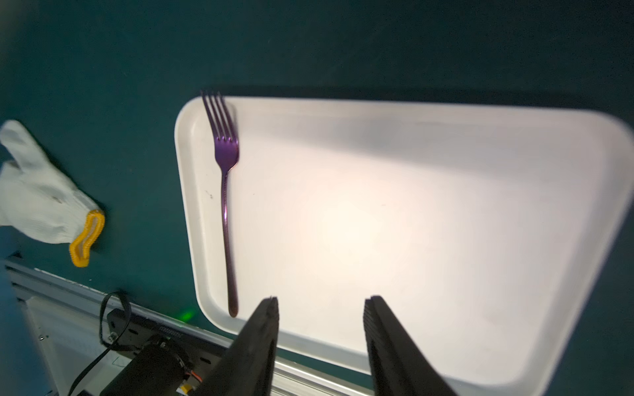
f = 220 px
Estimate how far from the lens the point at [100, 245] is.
0.261 metres
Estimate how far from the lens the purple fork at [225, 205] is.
0.200 metres
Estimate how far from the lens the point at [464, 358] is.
0.186 metres
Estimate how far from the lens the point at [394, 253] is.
0.177 metres
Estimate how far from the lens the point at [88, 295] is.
0.294 metres
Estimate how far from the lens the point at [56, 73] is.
0.211 metres
